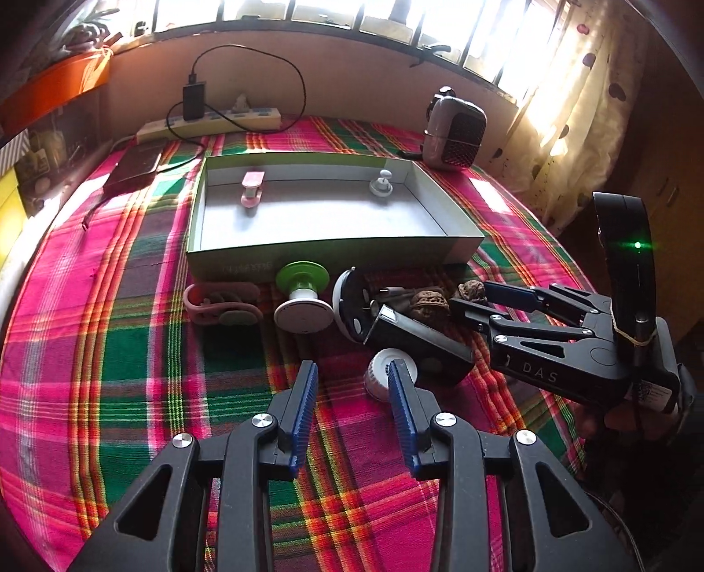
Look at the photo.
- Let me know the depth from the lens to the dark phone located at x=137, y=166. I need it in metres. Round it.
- I'd estimate 0.23 metres.
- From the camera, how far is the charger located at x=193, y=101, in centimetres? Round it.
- 30 centimetres from the camera.
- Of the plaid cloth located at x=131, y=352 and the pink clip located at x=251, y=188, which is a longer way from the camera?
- I think the pink clip.
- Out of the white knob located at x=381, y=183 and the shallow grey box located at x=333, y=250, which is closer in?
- I'd say the shallow grey box.
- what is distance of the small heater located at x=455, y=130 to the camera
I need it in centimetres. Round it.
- I'd say 34 centimetres.
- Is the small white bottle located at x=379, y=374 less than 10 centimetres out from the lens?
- No
